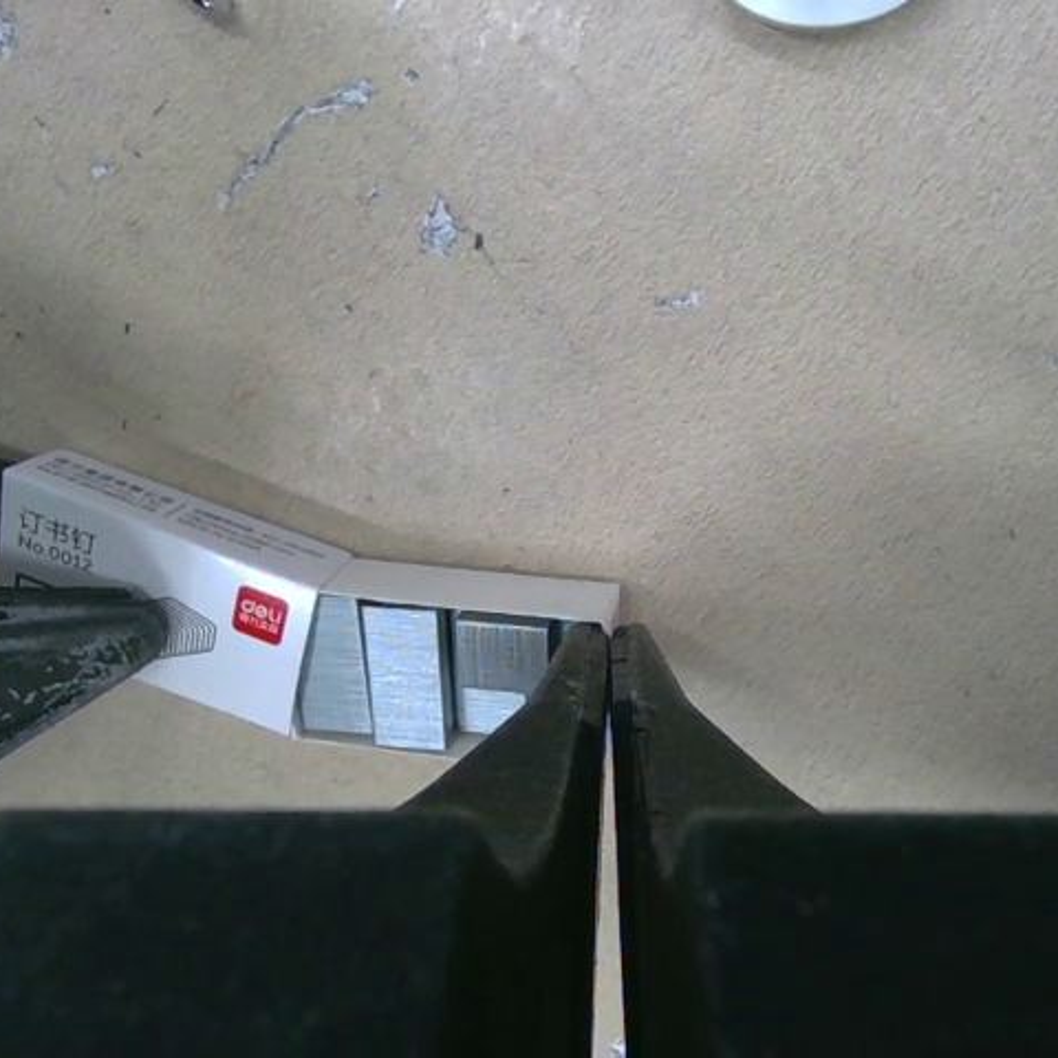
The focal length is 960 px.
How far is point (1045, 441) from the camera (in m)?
0.14
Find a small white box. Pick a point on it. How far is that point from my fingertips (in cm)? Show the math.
Where the fingertips would meet: at (609, 642), depth: about 15.0 cm
Small white box: at (98, 527), depth: about 15.1 cm
Forward = object depth - fingertip depth = 15.1 - 15.0 = 0.1 cm
Right of the fingertips: about -8.1 cm
Down from the fingertips: about -1.8 cm
Distance = sqrt(forward^2 + right^2 + down^2) = sqrt(0.1^2 + (-8.1)^2 + (-1.8)^2) = 8.3 cm
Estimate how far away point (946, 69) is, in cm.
12.3
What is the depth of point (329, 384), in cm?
15.2
